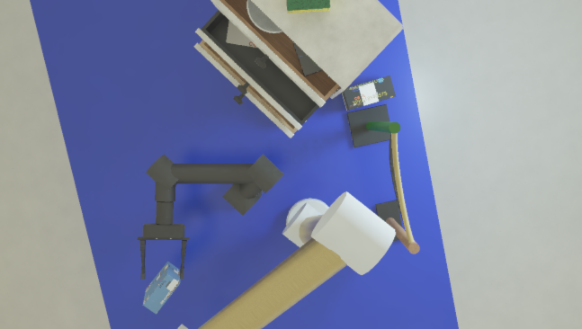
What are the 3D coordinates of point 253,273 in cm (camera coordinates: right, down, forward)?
(-11.2, 32.5, 165.3)

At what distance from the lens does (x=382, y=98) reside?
1.53m

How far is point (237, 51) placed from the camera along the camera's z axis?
1331 mm

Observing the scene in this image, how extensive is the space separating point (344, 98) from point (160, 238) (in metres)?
0.62

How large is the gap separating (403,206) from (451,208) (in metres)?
1.07

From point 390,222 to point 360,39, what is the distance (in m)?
0.60

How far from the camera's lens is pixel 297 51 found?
3.973 feet

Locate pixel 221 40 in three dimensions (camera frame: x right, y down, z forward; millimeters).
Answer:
(-164, -296, 1329)

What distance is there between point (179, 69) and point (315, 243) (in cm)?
79.9

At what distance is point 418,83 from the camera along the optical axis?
2.26m

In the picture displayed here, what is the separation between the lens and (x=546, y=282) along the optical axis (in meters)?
2.32

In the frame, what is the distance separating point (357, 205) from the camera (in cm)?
100.8

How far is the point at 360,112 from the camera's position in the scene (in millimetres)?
1595

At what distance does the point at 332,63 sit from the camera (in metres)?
1.16

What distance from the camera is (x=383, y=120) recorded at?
1596mm

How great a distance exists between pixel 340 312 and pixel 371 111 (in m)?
0.60

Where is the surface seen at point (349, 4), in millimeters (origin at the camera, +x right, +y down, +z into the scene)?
(121, -330, 1148)

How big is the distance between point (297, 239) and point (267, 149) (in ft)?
1.00
